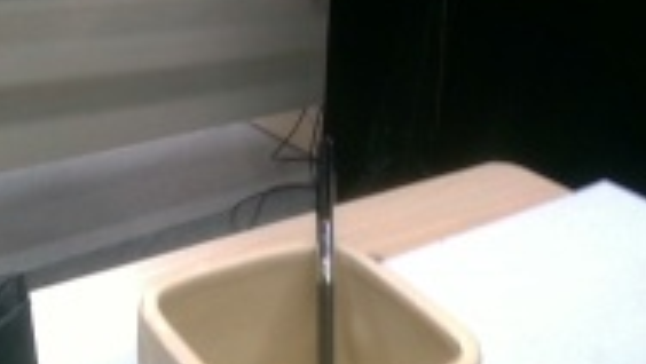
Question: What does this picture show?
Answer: A thin dark rod stands upright at an open beige container with rounded corners, on a light wooden surface with a white sheet-like item to the right and dark cables behind.

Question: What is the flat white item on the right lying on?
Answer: The light wooden surface

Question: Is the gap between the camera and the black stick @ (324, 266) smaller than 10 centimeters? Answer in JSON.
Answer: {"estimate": false}

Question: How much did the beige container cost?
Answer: The photo can't tell.

